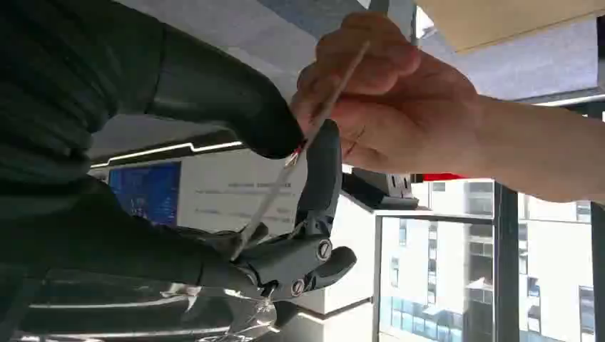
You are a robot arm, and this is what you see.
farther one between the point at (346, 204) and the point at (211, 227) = the point at (211, 227)
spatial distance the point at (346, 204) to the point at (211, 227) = 2.27 m
